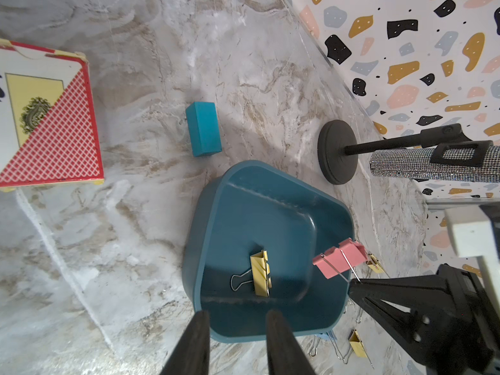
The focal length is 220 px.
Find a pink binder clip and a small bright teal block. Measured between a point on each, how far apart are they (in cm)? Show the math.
Pink binder clip: pixel (339, 256), depth ~ 20.8 cm
Small bright teal block: pixel (204, 129), depth ~ 22.7 cm
Offset across the image ~ 18.0 cm
Depth offset = 22.7 - 20.8 = 1.9 cm
Distance = sqrt(offset across the image**2 + depth offset**2) = sqrt(18.0**2 + 1.9**2) = 18.1 cm
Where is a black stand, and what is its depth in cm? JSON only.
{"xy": [337, 150], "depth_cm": 38.5}
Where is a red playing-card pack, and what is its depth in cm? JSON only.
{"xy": [35, 110], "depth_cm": 15.6}
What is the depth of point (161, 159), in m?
0.226
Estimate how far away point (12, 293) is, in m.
0.162
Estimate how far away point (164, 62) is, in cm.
22.9
